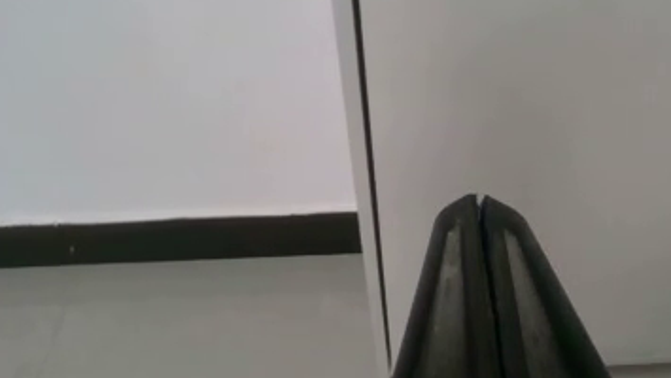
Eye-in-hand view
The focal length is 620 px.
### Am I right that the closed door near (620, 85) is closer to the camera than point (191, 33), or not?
yep

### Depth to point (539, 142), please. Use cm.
Point (539, 142) appears at a camera distance of 27.9cm.

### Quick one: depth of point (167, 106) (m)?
The camera sees point (167, 106) at a depth of 0.534m.

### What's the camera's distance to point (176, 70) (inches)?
The camera is separated from point (176, 70) by 20.2in.

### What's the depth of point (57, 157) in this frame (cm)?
Point (57, 157) appears at a camera distance of 57.3cm.

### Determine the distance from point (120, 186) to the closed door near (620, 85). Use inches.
The Euclidean distance from point (120, 186) to the closed door near (620, 85) measures 18.1in.

